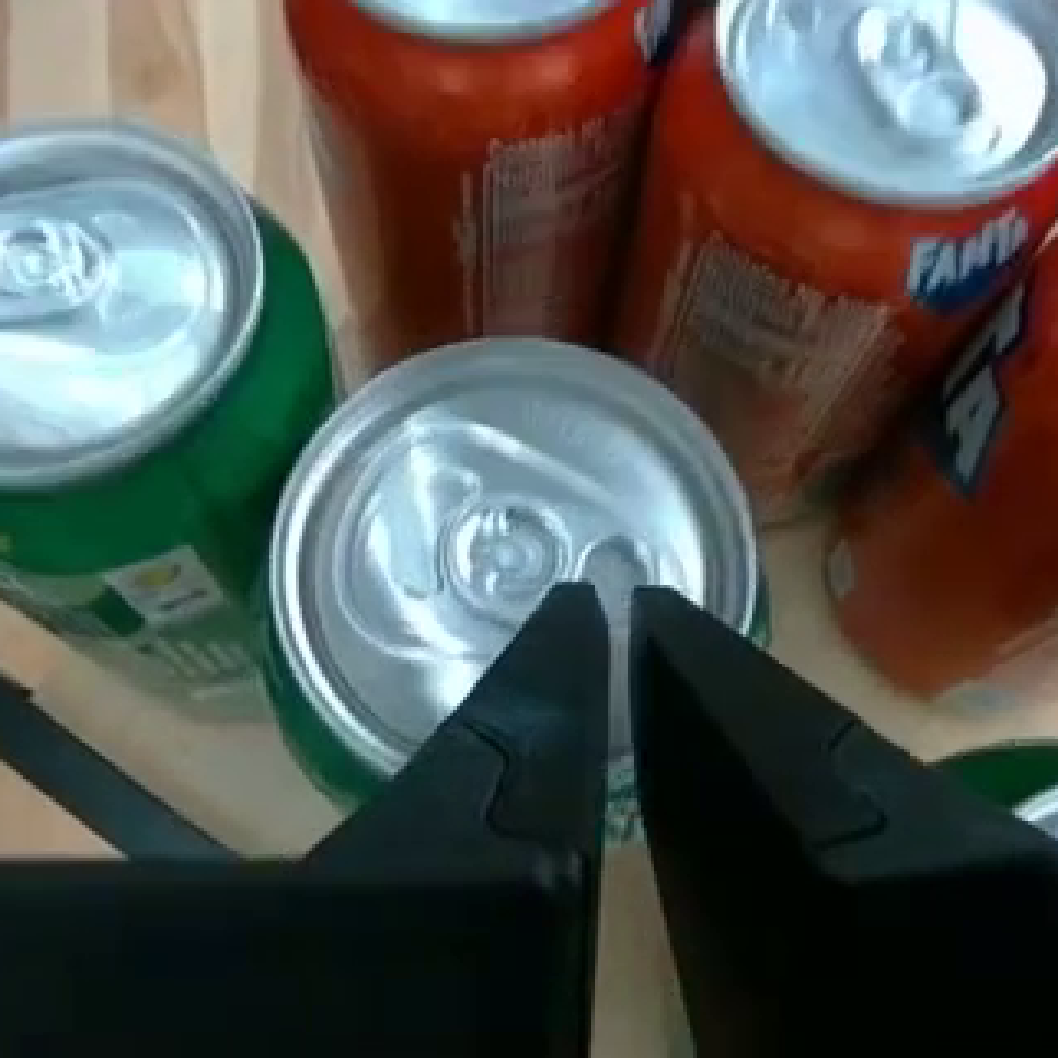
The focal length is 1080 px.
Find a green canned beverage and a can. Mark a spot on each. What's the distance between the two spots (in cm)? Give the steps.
Green canned beverage: at (64, 349), depth ≈ 12.7 cm
Can: at (859, 169), depth ≈ 14.4 cm
Gap across the image ≈ 10.3 cm
Depth gap = 14.4 − 12.7 = 1.7 cm
Straight-line distance = √(gap across the image² + depth gap²) = √(10.3² + 1.7²) = 10.4 cm
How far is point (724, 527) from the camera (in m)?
0.123
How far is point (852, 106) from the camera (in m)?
0.150
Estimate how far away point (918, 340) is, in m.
0.166
